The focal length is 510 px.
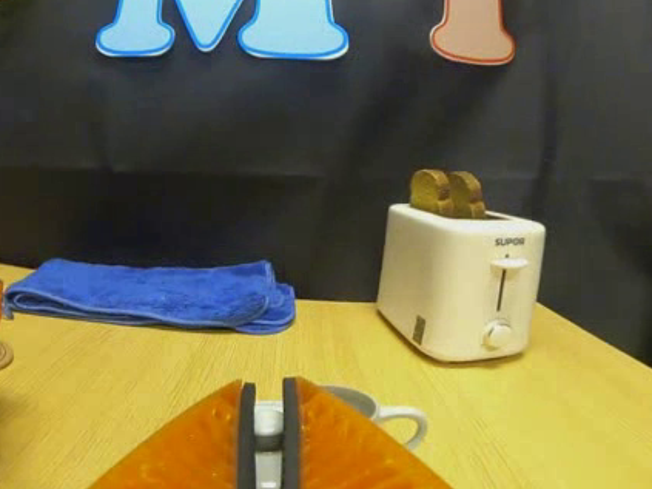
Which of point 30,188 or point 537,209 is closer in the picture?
point 30,188

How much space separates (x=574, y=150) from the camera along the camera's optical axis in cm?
71.0

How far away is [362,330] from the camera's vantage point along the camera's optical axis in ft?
2.003

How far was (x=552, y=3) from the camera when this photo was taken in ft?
2.197

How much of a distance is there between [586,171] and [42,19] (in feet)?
2.856

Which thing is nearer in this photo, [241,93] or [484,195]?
[241,93]

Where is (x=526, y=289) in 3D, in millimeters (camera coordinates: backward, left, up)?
(-487, -210, -59)

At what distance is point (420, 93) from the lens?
0.664m

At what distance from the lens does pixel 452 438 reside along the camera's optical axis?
1.184 feet

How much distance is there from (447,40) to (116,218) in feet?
1.850

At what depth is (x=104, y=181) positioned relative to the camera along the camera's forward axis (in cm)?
62.6

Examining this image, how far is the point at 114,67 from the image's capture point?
58.5 centimetres

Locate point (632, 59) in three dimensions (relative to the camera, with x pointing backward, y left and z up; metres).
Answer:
(-0.639, -0.516, 0.309)

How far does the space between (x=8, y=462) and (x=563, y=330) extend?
0.636 m

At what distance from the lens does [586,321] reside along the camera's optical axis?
0.725 metres

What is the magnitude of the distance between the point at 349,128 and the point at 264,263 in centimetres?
24.1

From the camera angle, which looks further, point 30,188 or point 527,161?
point 527,161
